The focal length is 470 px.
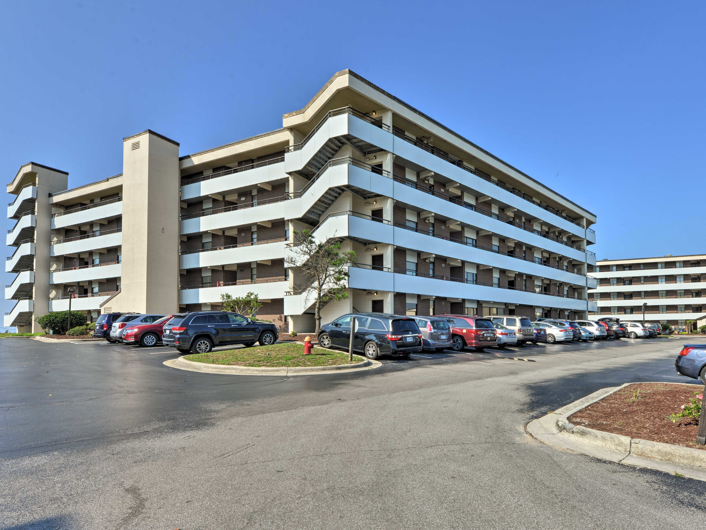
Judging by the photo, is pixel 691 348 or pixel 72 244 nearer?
pixel 691 348

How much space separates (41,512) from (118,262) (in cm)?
4399

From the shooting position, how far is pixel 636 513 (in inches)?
161

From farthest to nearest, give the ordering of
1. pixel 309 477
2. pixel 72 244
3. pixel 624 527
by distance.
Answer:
pixel 72 244, pixel 309 477, pixel 624 527

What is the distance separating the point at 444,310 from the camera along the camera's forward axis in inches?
1504

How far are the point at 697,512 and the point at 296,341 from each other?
2294 cm

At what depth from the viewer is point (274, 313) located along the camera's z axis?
36.2 m

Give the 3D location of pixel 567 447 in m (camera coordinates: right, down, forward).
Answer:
(2.85, 2.41, 6.24)

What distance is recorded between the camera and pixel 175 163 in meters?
41.4

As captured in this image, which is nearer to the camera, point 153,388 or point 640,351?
point 153,388

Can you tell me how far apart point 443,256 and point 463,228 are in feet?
17.9

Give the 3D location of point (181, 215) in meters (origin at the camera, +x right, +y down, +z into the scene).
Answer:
(-15.29, -4.39, 41.83)

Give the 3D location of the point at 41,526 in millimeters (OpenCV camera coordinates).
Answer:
(-2512, 2106, 3770)

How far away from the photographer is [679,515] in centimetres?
410

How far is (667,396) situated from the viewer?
858 cm

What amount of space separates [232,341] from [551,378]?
1252 centimetres

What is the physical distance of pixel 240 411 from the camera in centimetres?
843

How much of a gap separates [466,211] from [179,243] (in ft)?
82.6

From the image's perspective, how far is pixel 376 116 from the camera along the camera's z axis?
109ft

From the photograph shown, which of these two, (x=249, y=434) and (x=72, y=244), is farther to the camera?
(x=72, y=244)

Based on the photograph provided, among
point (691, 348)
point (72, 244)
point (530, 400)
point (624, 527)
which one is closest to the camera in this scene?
point (624, 527)

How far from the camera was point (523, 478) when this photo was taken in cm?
494

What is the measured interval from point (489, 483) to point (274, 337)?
57.5 ft
